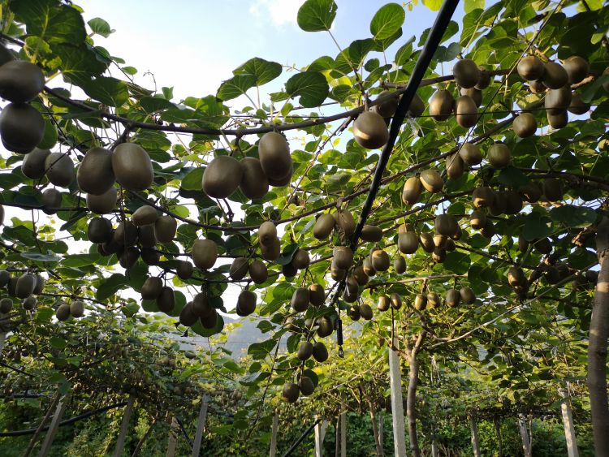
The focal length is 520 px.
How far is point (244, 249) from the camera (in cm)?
100.1
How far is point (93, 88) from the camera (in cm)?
68.5
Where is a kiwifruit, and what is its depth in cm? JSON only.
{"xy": [275, 156], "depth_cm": 71.9}
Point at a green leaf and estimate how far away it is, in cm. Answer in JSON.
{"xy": [260, 70], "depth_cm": 77.7}
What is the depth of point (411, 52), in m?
0.886
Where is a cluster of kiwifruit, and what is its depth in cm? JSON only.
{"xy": [251, 170], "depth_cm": 75.5}
